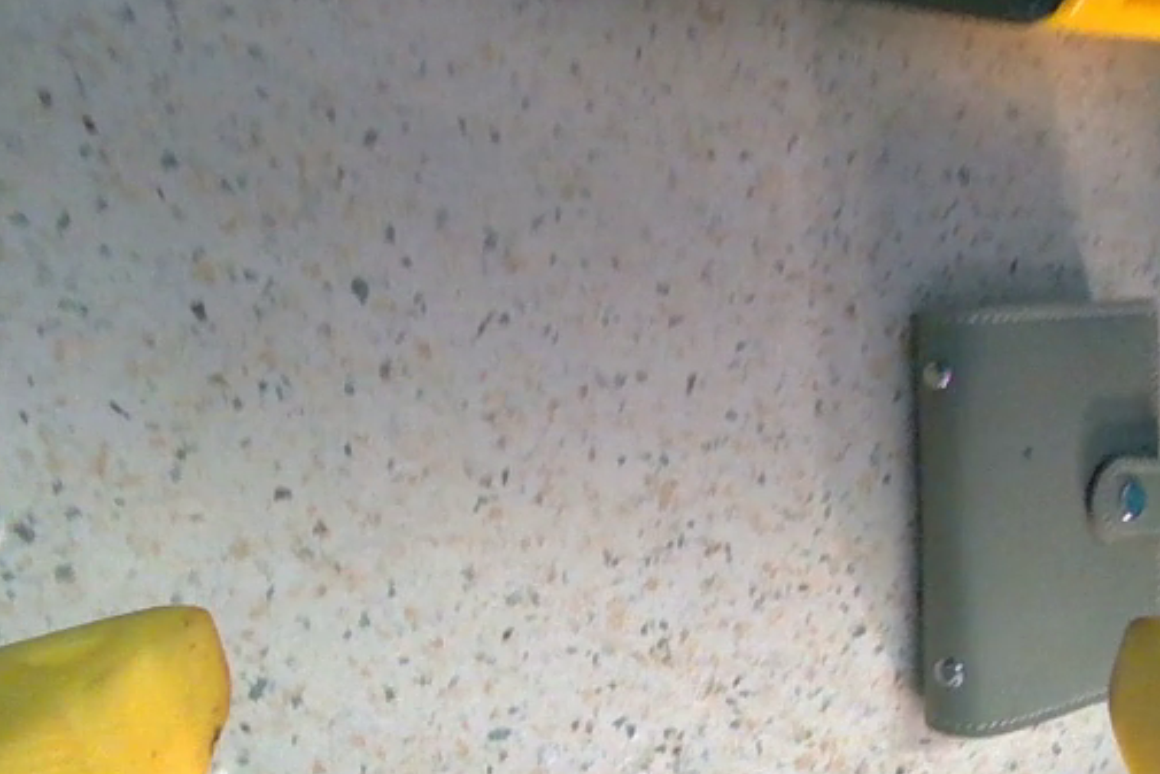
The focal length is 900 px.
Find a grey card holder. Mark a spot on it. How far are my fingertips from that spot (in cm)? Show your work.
Where the fingertips would meet: pixel (664, 662), depth ≈ 9.3 cm
Grey card holder: pixel (1048, 494), depth ≈ 22.2 cm
Ahead = object depth - fingertip depth = 22.2 - 9.3 = 12.9 cm
Right of the fingertips ≈ 9.8 cm
Down from the fingertips ≈ 0.6 cm
Distance = √(ahead² + right² + down²) = √(12.9² + 9.8² + 0.6²) = 16.2 cm
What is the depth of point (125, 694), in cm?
7.8
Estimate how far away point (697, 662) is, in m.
0.199
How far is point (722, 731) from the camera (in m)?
0.202
